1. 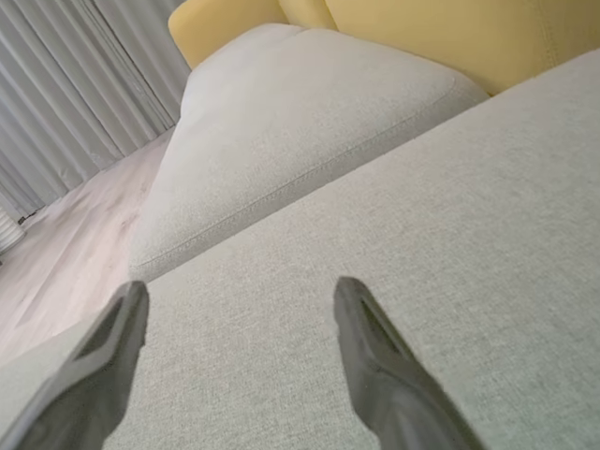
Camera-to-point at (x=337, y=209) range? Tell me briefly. 0.38 m, roughly.
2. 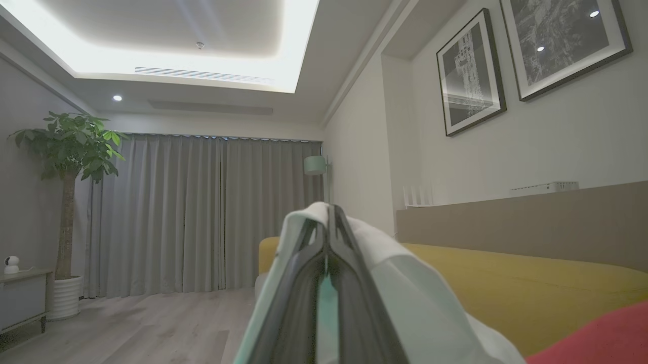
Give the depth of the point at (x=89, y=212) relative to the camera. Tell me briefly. I'd estimate 2.89 m.
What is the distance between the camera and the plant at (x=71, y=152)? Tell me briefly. About 2.18 m from the camera.
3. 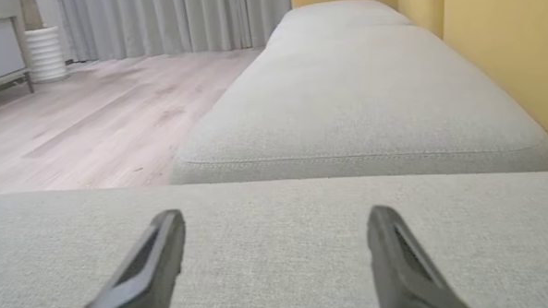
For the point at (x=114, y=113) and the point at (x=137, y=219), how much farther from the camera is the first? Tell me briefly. Just about 1.85 m.
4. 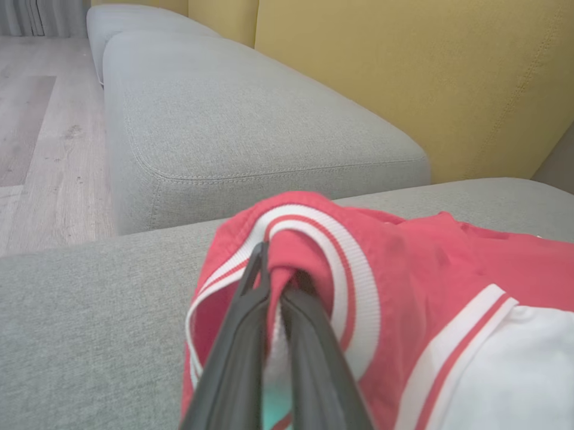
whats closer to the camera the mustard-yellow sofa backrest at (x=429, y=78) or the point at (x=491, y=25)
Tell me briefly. It's the point at (x=491, y=25).
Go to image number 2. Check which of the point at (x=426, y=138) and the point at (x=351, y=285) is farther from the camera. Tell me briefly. It's the point at (x=426, y=138).
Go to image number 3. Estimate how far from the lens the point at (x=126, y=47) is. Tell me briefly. The camera is 3.89 m from the point at (x=126, y=47).
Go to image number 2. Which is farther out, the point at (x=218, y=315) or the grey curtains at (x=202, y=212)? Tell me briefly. It would be the grey curtains at (x=202, y=212).
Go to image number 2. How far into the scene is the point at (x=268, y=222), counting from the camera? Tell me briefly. Looks like 3.42 m.
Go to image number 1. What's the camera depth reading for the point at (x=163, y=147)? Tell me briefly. Maybe 3.15 m.
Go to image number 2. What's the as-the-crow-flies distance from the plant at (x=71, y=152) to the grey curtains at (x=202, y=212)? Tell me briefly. About 1.43 m apart.
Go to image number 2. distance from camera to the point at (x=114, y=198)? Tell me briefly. Close to 2.99 m.
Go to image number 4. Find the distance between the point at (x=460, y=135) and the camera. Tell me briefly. 0.60 m or so.
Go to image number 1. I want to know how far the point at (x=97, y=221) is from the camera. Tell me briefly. Roughly 2.39 m.
